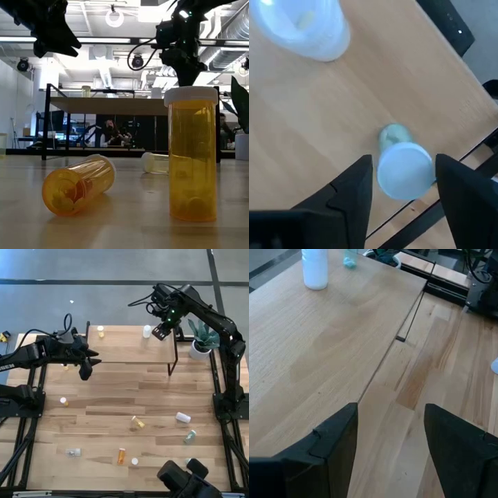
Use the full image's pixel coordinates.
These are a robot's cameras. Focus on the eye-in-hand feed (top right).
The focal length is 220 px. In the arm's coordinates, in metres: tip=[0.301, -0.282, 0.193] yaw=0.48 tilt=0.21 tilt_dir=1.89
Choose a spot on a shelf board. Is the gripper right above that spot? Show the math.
Shelf board: at (265, 139)
Going straight down, the gripper lands at: (407, 162)
Offset right in the image ≈ -0.094 m
Offset up in the image ≈ 0.001 m
Image right, in the arm's axes = (cos(yaw), sin(yaw)) = (cos(0.48), sin(0.48)) = (0.887, 0.462)
Image up, in the arm's axes = (-sin(yaw), cos(yaw)) = (-0.462, 0.887)
Move = offset right × image right + offset up × image up = -0.094 × (0.887, 0.462) + 0.001 × (-0.462, 0.887) = (-0.084, -0.043) m
Goal = tip + move = (0.301, -0.282) + (-0.084, -0.043) = (0.217, -0.325) m
Distance to move = √((-0.084)² + (-0.043)²) = 0.094 m
Lined up (within 0.02 m)? 0.094 ≥ 0.02, so no
